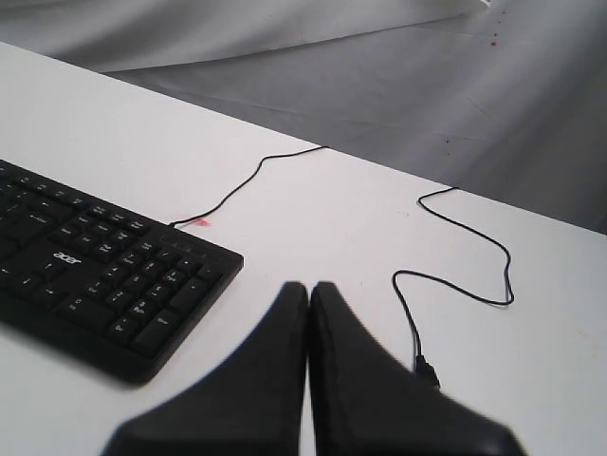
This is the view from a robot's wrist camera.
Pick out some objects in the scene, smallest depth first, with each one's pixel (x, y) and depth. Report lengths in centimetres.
black keyboard: [113, 288]; 34.1 cm
black USB cable: [422, 369]; 34.9 cm

